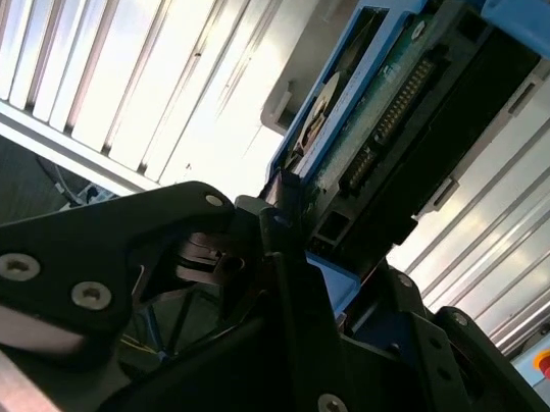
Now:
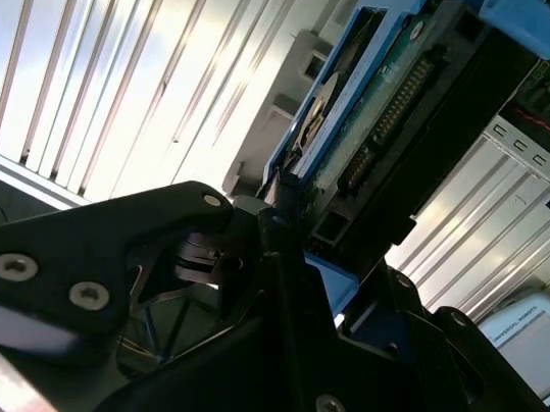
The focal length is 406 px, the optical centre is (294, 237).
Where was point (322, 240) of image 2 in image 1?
moved
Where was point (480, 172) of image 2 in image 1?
out of view
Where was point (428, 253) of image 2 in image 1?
[524, 211]
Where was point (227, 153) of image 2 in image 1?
[269, 69]
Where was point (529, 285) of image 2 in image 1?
out of view
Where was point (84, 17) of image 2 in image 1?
out of view
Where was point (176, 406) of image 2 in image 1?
on the gripper
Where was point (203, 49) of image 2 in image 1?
out of view
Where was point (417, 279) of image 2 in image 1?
[507, 247]
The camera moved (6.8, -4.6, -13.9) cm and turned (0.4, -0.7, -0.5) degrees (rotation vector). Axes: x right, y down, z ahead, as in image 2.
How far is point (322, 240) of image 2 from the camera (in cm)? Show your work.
In image 1: it moved, so can't triangulate
Depth by eye ≈ 12.7 cm
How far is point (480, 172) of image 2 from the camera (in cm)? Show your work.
In image 1: out of view, so can't triangulate
Depth by eye ≈ 51.4 cm
